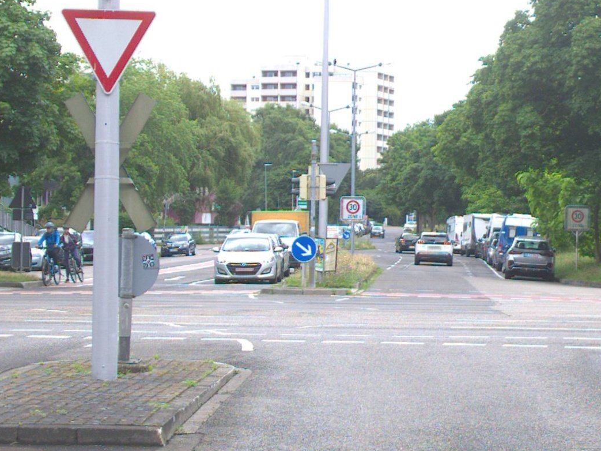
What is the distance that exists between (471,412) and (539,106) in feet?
171

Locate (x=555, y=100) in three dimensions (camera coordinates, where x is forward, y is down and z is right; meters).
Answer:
(69.47, -4.41, 9.01)

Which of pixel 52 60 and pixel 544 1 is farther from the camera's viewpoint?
pixel 544 1

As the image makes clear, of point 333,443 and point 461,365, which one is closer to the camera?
point 333,443

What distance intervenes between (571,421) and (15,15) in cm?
3832

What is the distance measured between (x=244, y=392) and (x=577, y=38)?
169ft

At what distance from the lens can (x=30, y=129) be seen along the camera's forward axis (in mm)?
53322

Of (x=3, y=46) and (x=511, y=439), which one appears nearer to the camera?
(x=511, y=439)

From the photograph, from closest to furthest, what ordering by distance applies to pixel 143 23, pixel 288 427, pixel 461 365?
pixel 288 427 → pixel 143 23 → pixel 461 365

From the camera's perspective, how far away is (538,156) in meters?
68.5

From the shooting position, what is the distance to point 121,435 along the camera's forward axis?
13722 millimetres

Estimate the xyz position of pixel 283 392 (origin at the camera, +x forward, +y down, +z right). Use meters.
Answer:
(17.18, 1.44, -0.15)

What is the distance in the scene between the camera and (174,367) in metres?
18.9

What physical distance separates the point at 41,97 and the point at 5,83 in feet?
3.92

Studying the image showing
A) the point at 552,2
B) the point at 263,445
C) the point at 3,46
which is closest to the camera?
the point at 263,445

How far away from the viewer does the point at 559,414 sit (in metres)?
15.5

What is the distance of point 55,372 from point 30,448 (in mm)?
4506

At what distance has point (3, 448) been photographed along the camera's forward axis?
13.6 meters

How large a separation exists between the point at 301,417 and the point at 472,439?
67.3 inches

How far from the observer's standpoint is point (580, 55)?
66.0 m

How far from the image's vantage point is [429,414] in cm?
1548

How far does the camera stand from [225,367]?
18879mm

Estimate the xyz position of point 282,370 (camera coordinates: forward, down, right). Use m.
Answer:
(18.98, 1.38, -0.18)
